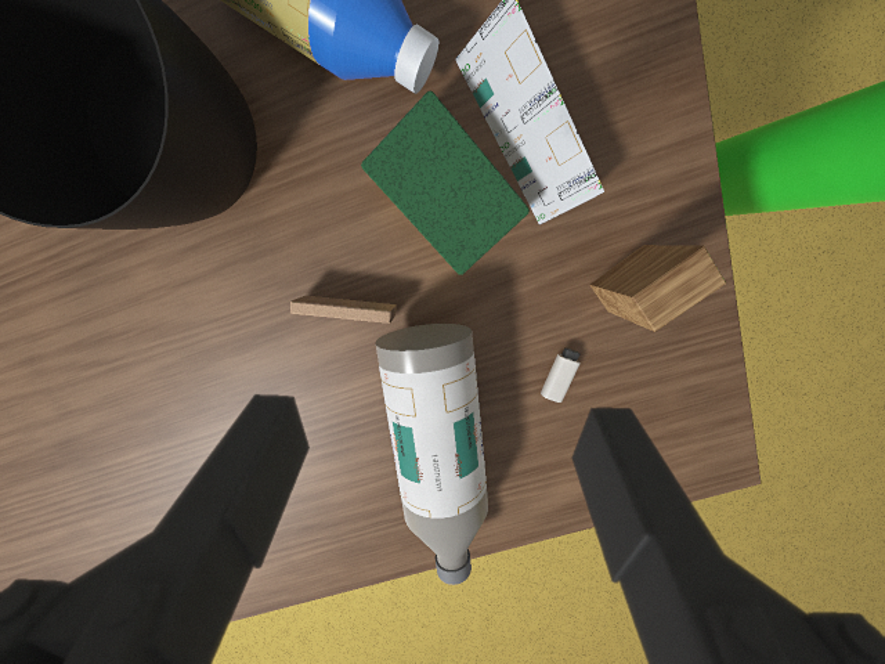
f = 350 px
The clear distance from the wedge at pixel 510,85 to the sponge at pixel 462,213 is 0.3in.
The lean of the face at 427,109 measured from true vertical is 90 deg.
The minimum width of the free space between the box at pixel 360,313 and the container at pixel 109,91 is 3.0in.
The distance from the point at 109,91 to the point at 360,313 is 8.9in.
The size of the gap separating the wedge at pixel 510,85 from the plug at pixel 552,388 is 3.9in.
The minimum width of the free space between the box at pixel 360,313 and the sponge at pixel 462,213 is 2.1in.
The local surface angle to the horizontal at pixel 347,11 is 35 deg.
